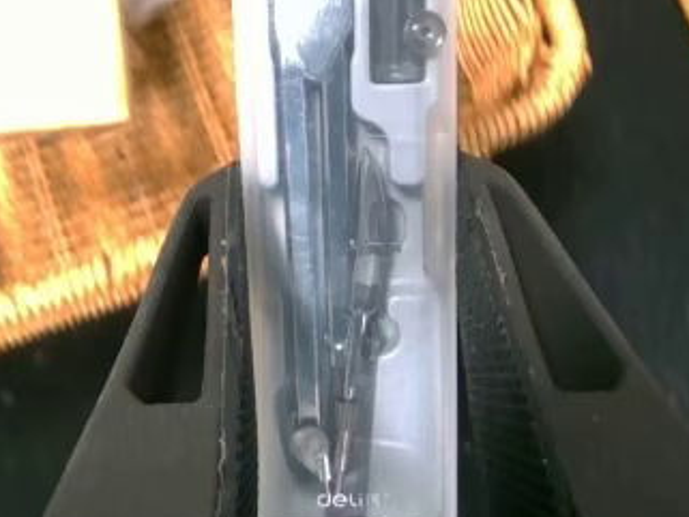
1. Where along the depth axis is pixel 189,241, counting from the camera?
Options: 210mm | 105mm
105mm
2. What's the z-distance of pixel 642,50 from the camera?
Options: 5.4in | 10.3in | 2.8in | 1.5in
10.3in
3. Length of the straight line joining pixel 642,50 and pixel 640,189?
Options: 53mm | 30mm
53mm
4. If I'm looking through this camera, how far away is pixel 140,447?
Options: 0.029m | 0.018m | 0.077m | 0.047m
0.077m
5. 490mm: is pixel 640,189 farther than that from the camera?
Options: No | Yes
No
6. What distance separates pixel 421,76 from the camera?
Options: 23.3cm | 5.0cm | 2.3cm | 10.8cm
10.8cm
